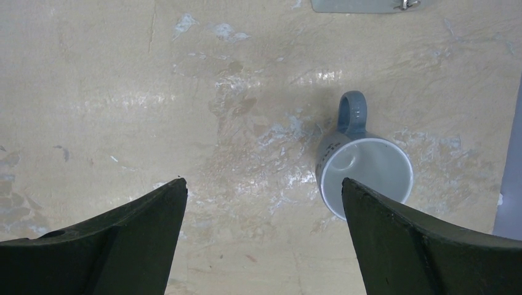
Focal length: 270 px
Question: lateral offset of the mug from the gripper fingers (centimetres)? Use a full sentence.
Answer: The lateral shift required before the jaws line up with the mug is 9.7 cm to the right.

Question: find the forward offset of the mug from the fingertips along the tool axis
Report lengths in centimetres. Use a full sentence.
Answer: The axial distance from the jaws to the mug is 10.3 cm.

